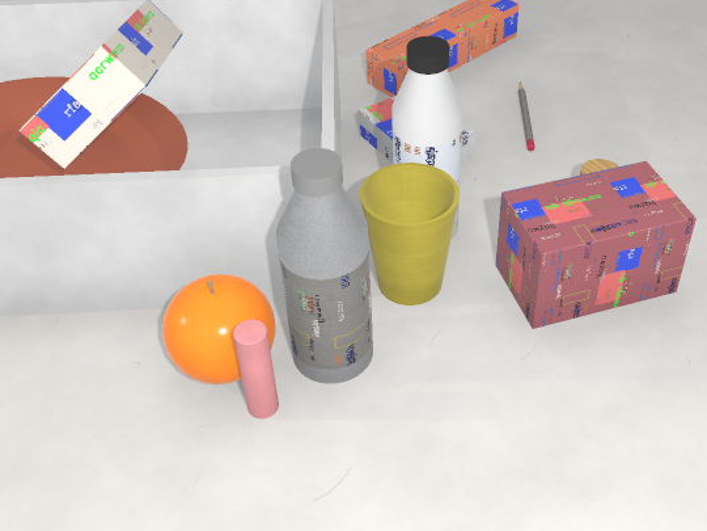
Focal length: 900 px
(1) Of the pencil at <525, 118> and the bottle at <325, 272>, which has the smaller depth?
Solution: bottle
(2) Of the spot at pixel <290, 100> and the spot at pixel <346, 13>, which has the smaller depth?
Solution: spot at pixel <290, 100>
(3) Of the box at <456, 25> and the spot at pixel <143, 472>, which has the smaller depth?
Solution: spot at pixel <143, 472>
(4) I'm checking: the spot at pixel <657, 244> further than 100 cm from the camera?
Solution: No
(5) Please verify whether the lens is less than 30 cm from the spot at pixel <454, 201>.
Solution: No
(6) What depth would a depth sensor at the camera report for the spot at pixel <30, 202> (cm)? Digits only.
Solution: 61.0
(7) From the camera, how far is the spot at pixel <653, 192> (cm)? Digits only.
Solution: 63.8
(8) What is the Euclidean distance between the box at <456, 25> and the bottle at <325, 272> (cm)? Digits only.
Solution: 43.8
